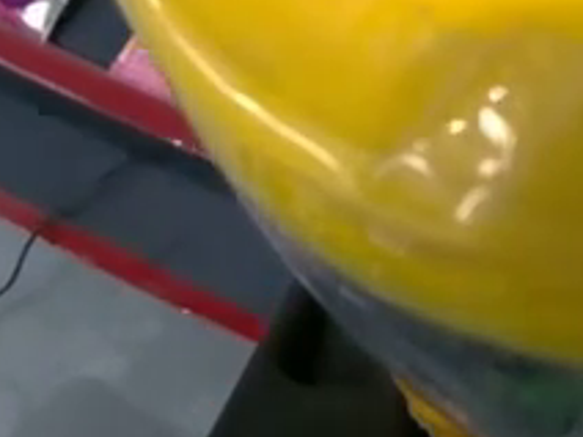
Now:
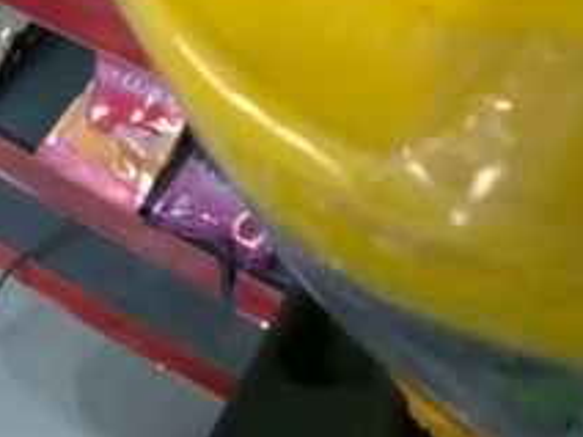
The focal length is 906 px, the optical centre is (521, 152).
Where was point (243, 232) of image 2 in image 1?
hidden
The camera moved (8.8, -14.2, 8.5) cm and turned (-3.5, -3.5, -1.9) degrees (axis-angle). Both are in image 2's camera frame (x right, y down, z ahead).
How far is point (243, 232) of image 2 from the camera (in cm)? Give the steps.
In image 1: hidden, so can't triangulate
Estimated depth ≈ 72.2 cm
